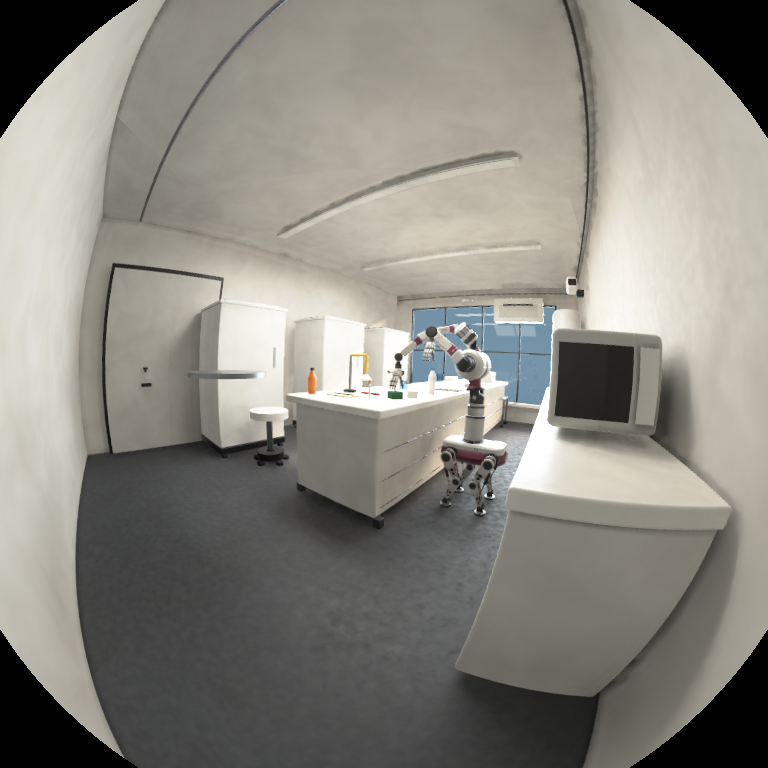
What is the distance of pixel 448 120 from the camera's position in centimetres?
131.2

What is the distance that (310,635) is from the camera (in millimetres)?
805

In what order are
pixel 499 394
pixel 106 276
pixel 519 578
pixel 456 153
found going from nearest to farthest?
pixel 519 578 → pixel 456 153 → pixel 106 276 → pixel 499 394

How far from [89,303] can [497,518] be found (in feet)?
15.971

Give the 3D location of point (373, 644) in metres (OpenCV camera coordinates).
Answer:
(-0.044, 1.101, 0.790)

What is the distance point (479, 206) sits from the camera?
2520mm

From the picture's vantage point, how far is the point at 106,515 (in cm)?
113.1

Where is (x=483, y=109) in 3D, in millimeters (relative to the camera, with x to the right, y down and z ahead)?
(691, -1908, 1130)

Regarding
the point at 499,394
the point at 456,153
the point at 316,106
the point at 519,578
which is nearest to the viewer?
the point at 519,578

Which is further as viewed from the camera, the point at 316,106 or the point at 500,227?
the point at 500,227

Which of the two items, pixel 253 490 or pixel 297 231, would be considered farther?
pixel 297 231

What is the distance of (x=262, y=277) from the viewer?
3.953 metres

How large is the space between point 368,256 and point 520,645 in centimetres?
496.1

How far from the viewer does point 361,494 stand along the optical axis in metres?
1.809

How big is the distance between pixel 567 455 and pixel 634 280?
4.512 feet

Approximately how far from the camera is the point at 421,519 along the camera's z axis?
189.9 cm

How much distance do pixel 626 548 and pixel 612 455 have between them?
1.297ft

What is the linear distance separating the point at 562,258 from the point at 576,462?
166.19 inches

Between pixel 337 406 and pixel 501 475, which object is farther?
pixel 501 475

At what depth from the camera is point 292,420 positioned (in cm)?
451.5

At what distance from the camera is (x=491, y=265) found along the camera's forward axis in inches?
170.13

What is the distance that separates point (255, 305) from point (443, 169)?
2.534 metres

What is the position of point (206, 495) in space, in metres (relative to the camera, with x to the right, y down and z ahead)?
(-1.526, 0.959, 1.885)
